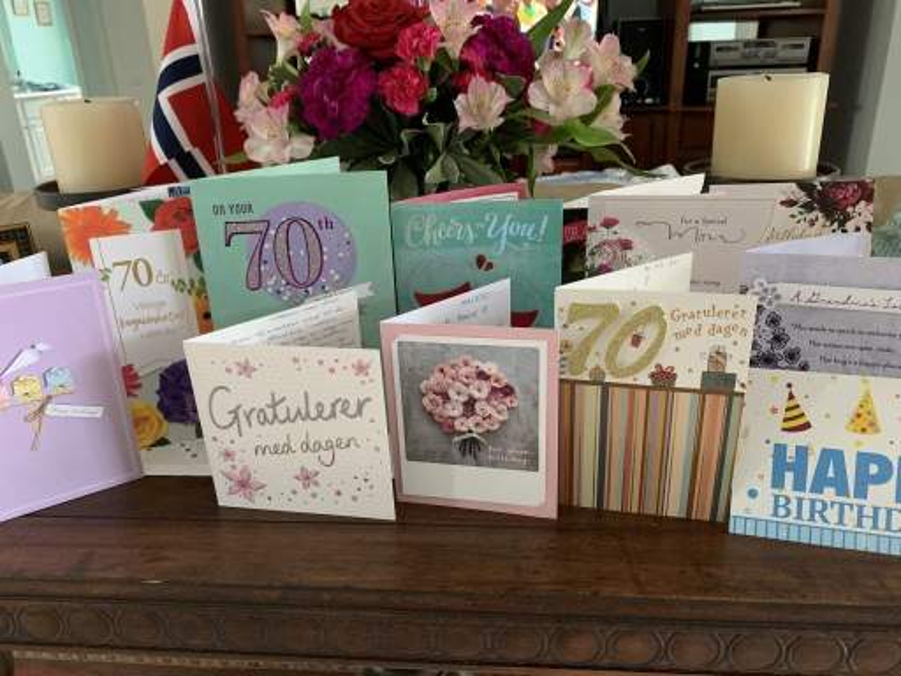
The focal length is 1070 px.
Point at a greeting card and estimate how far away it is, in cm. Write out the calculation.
Location: (152, 312)
Edges: (131, 192), (180, 474)
Apparent size = √((180 - 131)² + (474 - 192)²) = 286 px
True size ≈ 22.9 cm
Depth = focal length × true size / apparent size = 1070 × 22.9 / 286 = 85.7 cm
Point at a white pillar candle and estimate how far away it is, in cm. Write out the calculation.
Location: (769, 125)
Edges: (711, 166), (827, 85)
Apparent size = √((827 - 711)² + (166 - 85)²) = 141 px
True size ≈ 13.0 cm
Depth = focal length × true size / apparent size = 1070 × 13.0 / 141 = 98.7 cm
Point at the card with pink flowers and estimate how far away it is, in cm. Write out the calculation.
Location: (472, 405)
Edges: (447, 300), (498, 511)
Apparent size = √((498 - 447)² + (511 - 300)²) = 217 px
True size ≈ 15.6 cm
Depth = focal length × true size / apparent size = 1070 × 15.6 / 217 = 76.9 cm
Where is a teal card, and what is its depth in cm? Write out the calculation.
Location: (294, 243)
Edges: (199, 236), (389, 249)
Apparent size = √((389 - 199)² + (249 - 236)²) = 190 px
True size ≈ 14.8 cm
Depth = focal length × true size / apparent size = 1070 × 14.8 / 190 = 83.3 cm
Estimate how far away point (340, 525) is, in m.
0.786
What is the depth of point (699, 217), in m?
0.843
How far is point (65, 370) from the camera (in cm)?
80.3
